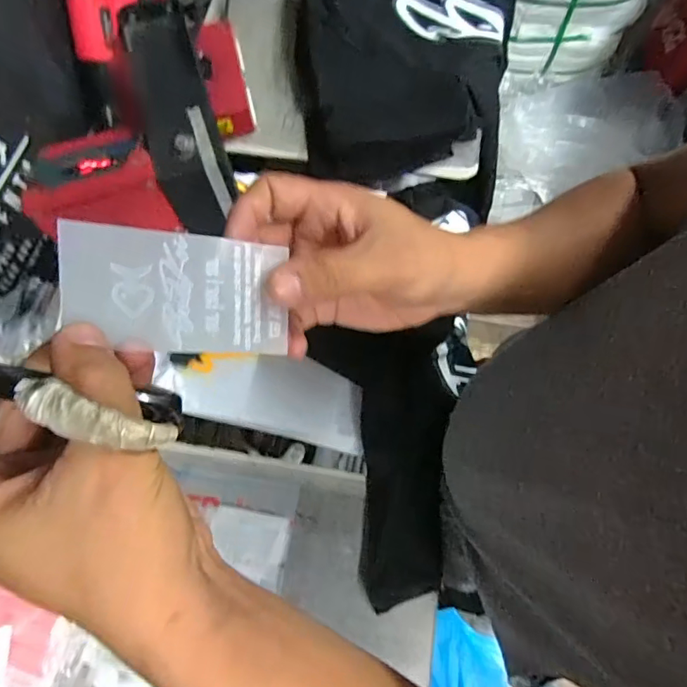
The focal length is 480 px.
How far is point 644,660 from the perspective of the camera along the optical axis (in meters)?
0.205

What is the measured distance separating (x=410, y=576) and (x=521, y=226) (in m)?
0.462

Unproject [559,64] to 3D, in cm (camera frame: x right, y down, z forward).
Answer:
(80.5, -103.9, 176.8)

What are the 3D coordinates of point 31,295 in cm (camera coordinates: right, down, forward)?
(-48.0, -7.5, 73.1)

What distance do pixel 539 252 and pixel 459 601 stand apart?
1.365ft

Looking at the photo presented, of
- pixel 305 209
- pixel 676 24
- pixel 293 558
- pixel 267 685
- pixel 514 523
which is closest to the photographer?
pixel 267 685

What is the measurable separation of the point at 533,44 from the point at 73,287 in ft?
6.460

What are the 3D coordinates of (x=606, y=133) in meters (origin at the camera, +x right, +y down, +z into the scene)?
(0.874, -0.699, 1.580)

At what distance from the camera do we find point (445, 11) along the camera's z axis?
0.916m

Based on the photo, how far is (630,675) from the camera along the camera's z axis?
21.1 centimetres

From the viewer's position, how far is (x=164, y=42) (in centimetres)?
51.1

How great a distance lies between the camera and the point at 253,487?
63.7cm

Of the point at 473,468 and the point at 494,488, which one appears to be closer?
the point at 494,488

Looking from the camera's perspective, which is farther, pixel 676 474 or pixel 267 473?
pixel 267 473

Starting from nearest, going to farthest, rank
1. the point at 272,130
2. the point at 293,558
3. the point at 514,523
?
the point at 514,523 < the point at 293,558 < the point at 272,130

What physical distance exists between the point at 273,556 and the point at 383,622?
0.509 feet

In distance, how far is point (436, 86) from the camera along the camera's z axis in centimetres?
81.6

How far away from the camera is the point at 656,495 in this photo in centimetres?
21.4

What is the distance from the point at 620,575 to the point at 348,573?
43.3 centimetres

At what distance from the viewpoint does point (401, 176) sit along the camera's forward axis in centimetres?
80.8

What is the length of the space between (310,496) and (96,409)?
507 millimetres

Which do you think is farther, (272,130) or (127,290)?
(272,130)

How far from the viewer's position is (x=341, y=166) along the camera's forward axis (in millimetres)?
816
